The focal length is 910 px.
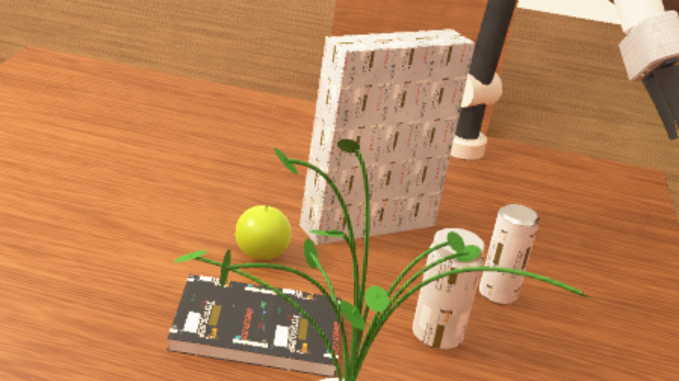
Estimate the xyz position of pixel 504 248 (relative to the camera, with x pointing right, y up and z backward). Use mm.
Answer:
(217, -77, -1237)

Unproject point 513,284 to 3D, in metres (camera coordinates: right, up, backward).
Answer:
(0.234, -0.128, -1.262)

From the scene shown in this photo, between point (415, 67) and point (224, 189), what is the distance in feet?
1.248

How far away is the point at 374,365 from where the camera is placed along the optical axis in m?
1.123

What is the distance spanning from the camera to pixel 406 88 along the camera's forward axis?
128.0 centimetres

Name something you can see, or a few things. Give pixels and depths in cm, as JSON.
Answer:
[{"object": "can", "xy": [508, 253], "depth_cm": 123.7}, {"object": "jar", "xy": [446, 295], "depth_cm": 112.6}, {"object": "book", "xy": [254, 325], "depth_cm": 112.3}, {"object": "box", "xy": [390, 127], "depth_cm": 130.2}]

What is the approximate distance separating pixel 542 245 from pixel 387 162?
292 mm

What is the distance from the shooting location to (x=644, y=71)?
4.297ft

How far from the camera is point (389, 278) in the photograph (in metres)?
1.295

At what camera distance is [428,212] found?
1.422m

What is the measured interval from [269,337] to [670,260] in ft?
2.260

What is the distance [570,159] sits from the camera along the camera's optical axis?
173.6cm

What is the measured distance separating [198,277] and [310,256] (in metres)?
0.291

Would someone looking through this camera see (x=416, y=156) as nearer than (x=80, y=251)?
No

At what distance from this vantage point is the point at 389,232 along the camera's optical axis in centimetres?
140.2

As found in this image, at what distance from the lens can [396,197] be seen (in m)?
1.374
